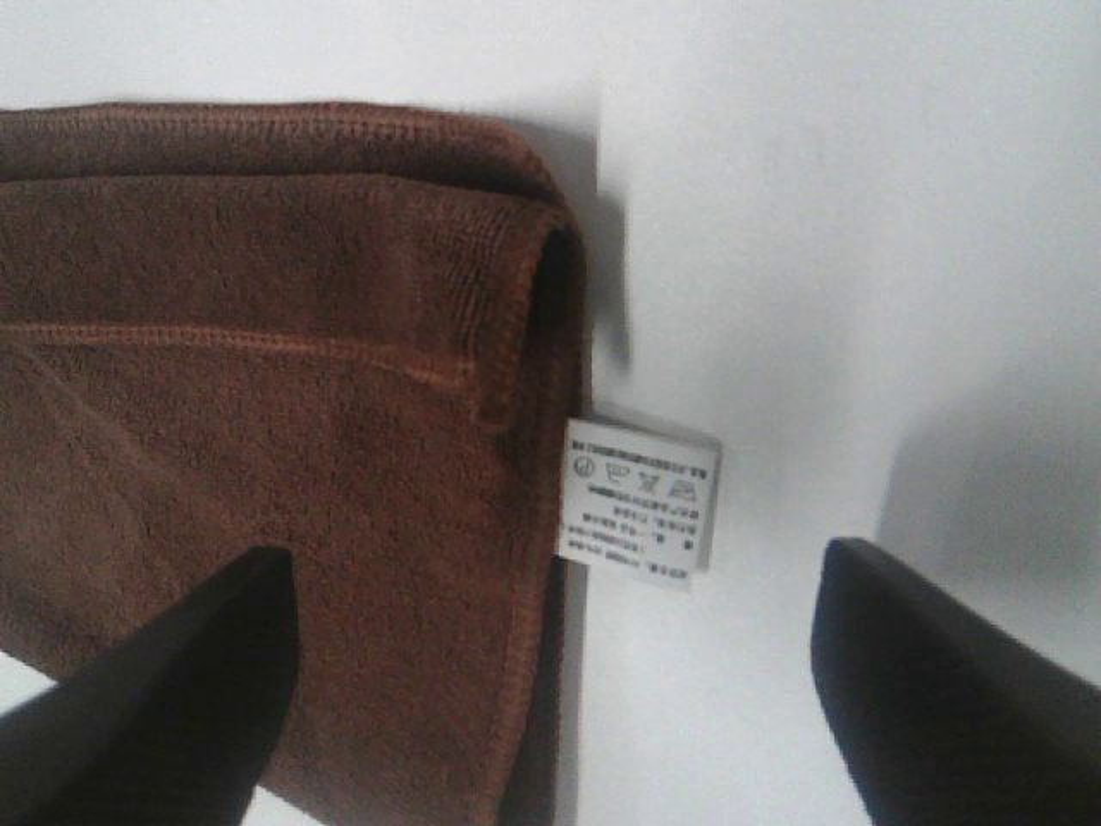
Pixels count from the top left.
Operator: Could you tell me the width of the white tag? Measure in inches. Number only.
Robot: 1.0
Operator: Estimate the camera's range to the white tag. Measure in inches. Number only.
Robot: 5.4
